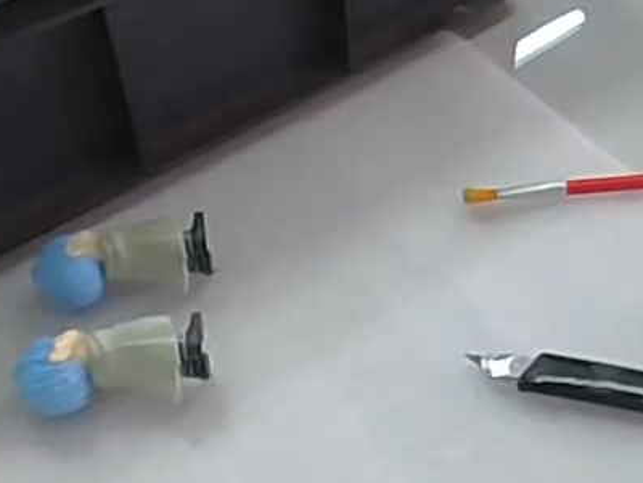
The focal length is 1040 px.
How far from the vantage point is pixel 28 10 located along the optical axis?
362 mm

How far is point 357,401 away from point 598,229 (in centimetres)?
12.5

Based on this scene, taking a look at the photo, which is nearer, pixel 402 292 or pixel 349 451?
pixel 349 451

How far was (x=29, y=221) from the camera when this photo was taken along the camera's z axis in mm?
433

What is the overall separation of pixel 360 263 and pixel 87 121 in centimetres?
11.7

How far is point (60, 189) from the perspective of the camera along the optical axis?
432 mm

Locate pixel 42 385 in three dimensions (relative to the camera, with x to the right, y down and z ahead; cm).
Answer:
(-9.1, 4.7, 36.5)

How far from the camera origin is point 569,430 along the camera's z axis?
0.363 meters

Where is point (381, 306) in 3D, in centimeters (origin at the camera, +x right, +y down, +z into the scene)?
(2.3, 2.5, 40.1)

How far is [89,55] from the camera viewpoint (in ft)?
1.273

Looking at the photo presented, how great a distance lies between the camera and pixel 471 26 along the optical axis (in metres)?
0.512

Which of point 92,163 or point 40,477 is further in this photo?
point 92,163

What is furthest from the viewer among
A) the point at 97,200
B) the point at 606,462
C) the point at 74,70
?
the point at 97,200

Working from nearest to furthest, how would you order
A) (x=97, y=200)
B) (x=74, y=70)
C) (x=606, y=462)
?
(x=606, y=462), (x=74, y=70), (x=97, y=200)

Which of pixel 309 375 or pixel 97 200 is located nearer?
pixel 309 375

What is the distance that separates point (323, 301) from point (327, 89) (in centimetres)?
11.1

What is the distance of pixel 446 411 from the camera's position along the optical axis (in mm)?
373

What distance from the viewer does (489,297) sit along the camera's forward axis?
1.320 feet

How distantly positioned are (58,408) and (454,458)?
0.440 feet

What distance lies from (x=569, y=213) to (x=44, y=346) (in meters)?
0.209

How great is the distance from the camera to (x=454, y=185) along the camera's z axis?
437 millimetres

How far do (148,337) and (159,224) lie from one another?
0.046m

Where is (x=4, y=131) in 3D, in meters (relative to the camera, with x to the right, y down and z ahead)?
(-0.115, -0.041, 0.397)
